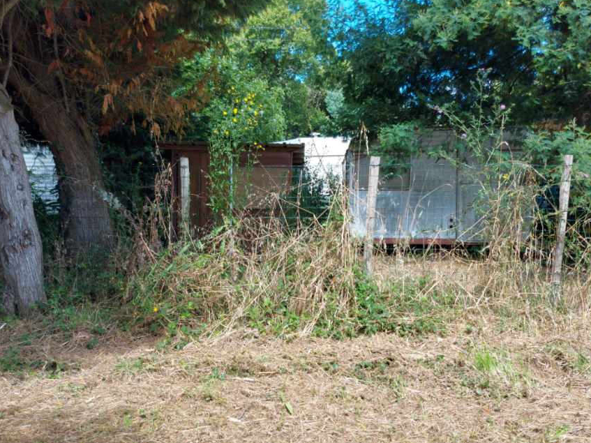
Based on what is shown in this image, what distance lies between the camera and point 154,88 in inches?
257

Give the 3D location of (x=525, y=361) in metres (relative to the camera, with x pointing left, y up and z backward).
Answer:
(-1.90, -1.15, -4.53)

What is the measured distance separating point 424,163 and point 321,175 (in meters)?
3.94

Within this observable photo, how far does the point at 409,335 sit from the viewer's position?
16.5 feet

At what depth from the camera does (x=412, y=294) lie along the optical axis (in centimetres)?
547

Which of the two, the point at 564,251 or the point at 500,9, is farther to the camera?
the point at 500,9

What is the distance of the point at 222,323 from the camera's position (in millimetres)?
5172

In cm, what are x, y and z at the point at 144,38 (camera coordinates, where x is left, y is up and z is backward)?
(162, 197, -583)

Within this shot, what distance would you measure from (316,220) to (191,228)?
1502 millimetres

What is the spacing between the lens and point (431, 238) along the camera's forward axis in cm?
581

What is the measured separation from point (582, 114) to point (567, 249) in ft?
12.0

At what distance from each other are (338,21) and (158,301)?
5.51 metres

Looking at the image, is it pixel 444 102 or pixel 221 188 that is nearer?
pixel 221 188

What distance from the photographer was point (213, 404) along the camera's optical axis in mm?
3797

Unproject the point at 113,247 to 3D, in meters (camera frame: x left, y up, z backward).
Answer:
(2.27, -0.32, -6.74)

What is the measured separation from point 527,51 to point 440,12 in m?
1.55

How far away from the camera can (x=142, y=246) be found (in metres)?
5.79

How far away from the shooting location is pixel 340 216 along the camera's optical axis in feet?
17.9

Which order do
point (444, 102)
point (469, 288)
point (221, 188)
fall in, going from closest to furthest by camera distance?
1. point (469, 288)
2. point (221, 188)
3. point (444, 102)

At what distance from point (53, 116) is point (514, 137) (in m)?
6.70

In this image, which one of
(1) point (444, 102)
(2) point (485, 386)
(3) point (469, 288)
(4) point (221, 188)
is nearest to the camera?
(2) point (485, 386)

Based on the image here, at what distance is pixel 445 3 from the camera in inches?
295

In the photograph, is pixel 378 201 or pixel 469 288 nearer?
pixel 469 288
